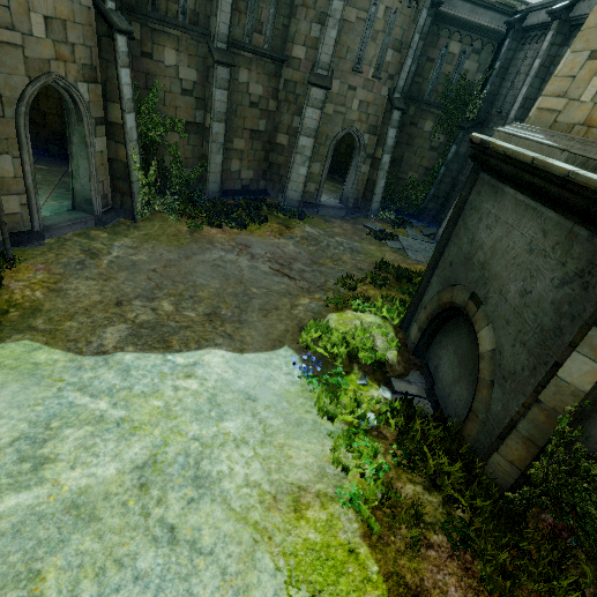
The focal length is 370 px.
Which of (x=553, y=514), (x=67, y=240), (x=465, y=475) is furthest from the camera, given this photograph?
(x=67, y=240)

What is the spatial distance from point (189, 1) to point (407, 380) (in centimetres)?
1370

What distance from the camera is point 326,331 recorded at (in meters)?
8.83

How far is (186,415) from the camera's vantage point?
6.03 m

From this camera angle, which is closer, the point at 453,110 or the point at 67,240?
the point at 67,240

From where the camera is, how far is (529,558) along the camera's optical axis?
4.82 m

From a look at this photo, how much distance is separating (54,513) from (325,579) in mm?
3250

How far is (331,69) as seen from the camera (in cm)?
1530

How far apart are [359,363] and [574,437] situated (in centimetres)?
428

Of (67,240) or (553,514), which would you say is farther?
(67,240)

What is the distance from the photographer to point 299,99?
52.3 ft

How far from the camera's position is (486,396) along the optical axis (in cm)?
597

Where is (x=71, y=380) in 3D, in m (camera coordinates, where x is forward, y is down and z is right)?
(6.47, 1.36, -3.80)

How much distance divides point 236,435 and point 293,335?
3.26 metres

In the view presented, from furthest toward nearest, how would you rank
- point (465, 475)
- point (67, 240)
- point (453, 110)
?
point (453, 110) → point (67, 240) → point (465, 475)

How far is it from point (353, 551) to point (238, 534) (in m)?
1.50

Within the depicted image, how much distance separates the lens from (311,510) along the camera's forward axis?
203 inches

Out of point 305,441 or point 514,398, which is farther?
point 305,441

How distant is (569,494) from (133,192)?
511 inches

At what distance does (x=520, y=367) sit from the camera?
5384 mm

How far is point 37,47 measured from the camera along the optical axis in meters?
8.51

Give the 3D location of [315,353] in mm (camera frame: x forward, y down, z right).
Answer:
(8358, 1232, 413)

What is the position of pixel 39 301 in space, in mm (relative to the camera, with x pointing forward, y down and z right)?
(8067, 53, -5414)
